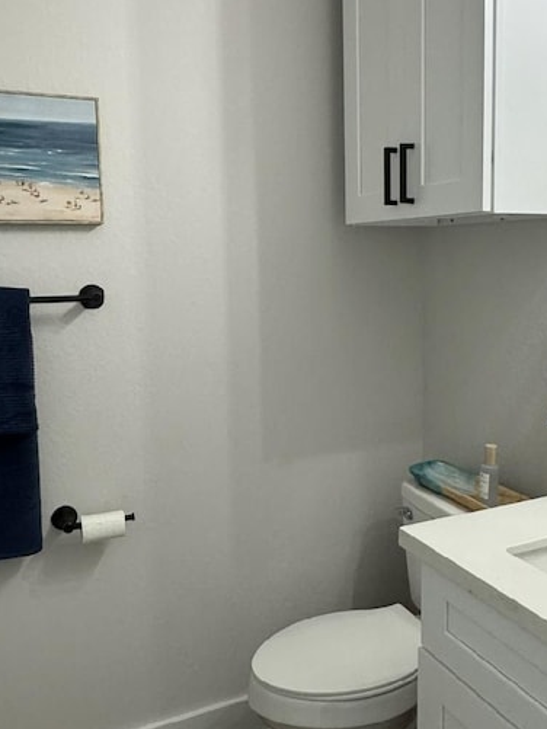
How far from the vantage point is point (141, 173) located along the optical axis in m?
1.87

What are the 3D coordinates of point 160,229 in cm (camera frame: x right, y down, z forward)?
(-28, -35, 191)

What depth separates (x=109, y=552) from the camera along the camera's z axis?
6.47 feet

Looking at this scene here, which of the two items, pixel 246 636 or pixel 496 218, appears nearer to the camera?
pixel 496 218

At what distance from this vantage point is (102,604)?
198 centimetres

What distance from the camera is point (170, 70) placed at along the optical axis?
6.12 feet

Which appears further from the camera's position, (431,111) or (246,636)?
(246,636)

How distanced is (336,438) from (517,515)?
794 millimetres

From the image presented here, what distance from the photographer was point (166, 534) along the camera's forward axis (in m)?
2.03

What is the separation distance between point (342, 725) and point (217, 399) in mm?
852

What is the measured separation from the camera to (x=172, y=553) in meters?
2.04

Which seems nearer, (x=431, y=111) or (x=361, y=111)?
(x=431, y=111)

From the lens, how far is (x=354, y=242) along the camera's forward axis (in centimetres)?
213

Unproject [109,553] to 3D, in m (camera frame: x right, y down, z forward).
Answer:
(-0.42, 0.49, 1.97)

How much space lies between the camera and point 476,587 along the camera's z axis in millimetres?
1190

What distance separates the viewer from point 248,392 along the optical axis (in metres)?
2.07

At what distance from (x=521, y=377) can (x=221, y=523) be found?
0.90 metres

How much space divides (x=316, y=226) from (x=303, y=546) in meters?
0.93

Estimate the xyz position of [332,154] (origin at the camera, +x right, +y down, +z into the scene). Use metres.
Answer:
(0.17, -0.59, 2.07)

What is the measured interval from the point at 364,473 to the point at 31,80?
1.39 metres

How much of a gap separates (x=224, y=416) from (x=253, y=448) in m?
0.13
